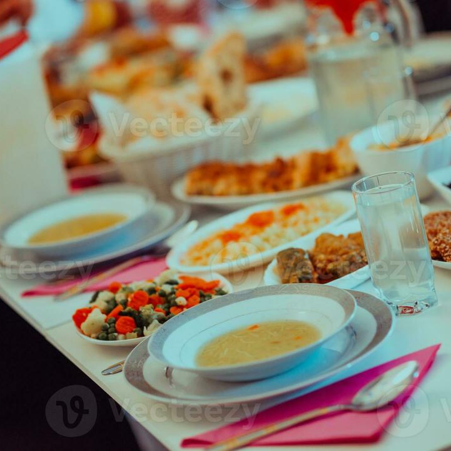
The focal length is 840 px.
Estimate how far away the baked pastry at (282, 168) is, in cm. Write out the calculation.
Edge pixels: (184, 188), (355, 158)
Physical size ≈ 31.8 cm
Size in the image = sqrt((355 - 184)^2 + (188 - 158)^2) = 174 px
Depth = focal length * physical size / size in the image = 840 * 31.8 / 174 = 153.5 cm
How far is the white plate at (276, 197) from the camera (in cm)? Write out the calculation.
Edge pixels: (171, 191), (348, 188)
Physical size ≈ 31.3 cm
Size in the image = sqrt((348 - 171)^2 + (191 - 188)^2) = 177 px
Depth = focal length * physical size / size in the image = 840 * 31.3 / 177 = 148.5 cm
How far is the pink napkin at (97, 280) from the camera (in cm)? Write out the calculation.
Edge pixels: (22, 297), (166, 261)
Physical size ≈ 24.3 cm
Size in the image = sqrt((166 - 22)^2 + (297 - 261)^2) = 148 px
Depth = focal length * physical size / size in the image = 840 * 24.3 / 148 = 137.9 cm
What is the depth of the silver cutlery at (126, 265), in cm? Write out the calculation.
Edge pixels: (60, 299), (199, 223)
Physical size ≈ 26.4 cm
Size in the image = sqrt((199 - 60)^2 + (299 - 223)^2) = 158 px
Depth = focal length * physical size / size in the image = 840 * 26.4 / 158 = 140.4 cm
